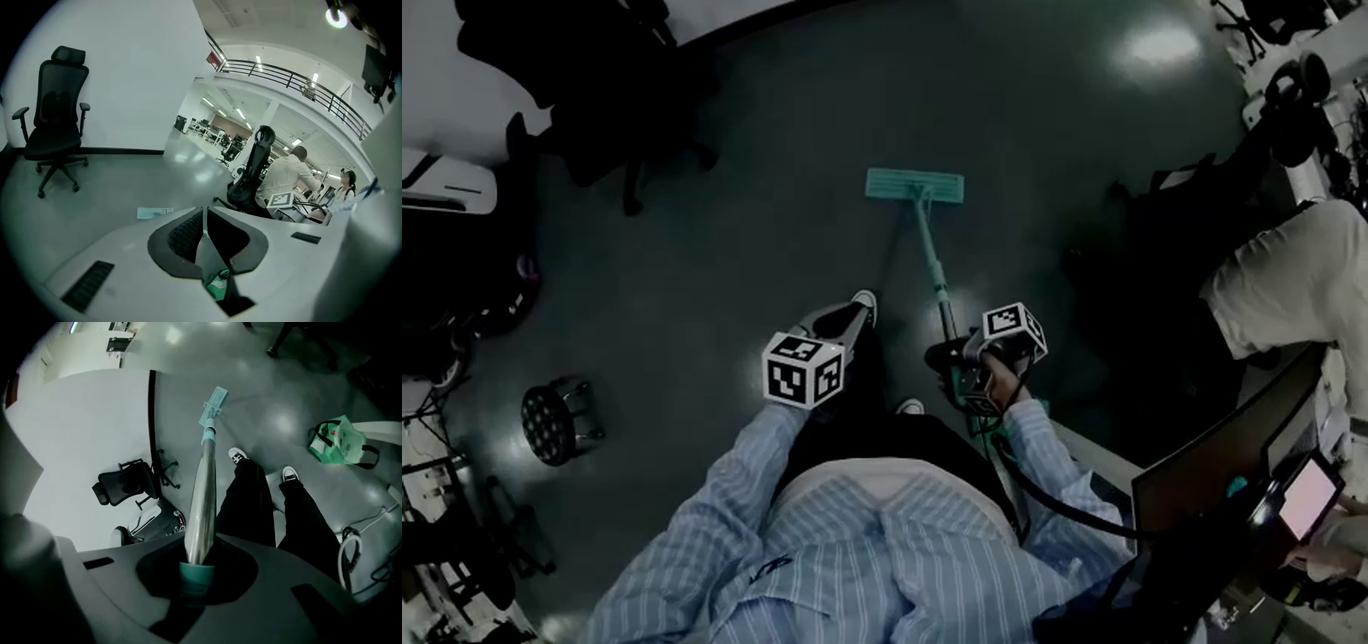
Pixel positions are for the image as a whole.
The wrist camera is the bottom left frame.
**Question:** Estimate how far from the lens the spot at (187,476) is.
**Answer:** about 51.0 inches

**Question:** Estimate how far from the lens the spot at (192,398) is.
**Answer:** about 30.2 inches

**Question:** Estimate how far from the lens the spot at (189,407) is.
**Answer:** about 32.8 inches

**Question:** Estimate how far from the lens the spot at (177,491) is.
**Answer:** about 66.2 inches

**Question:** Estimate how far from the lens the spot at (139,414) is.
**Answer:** about 42.0 inches

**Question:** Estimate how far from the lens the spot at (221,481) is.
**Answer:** about 38.1 inches

